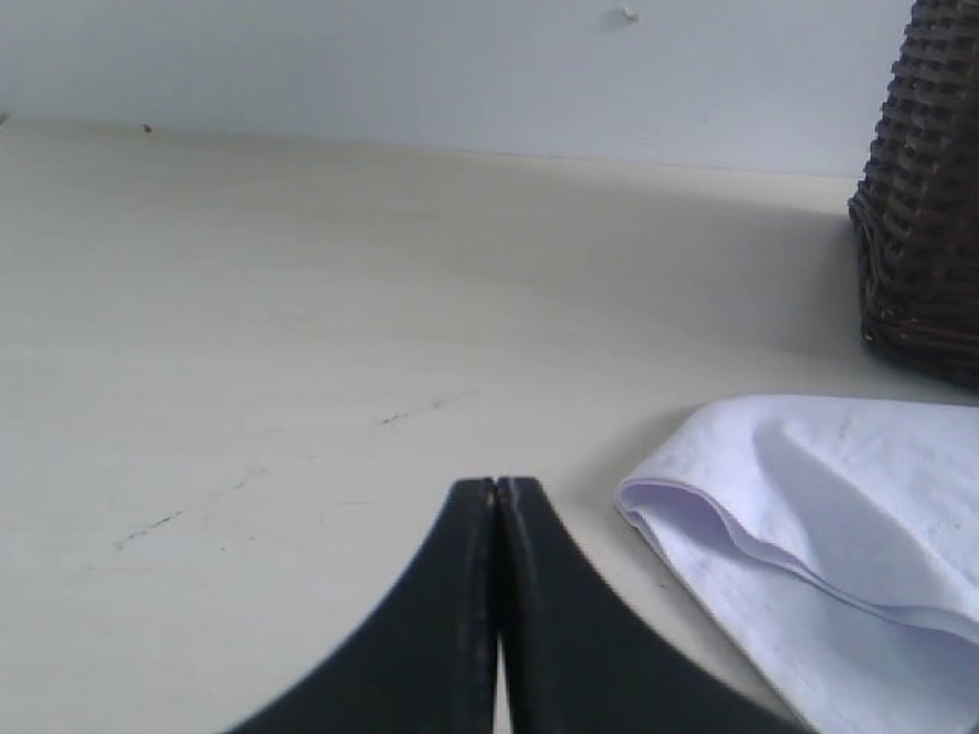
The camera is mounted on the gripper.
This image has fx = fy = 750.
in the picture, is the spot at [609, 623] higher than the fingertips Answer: No.
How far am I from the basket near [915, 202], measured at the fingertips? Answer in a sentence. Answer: From the fingertips, the distance to the basket comes to 0.403 meters.
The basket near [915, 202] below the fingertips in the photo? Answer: No.
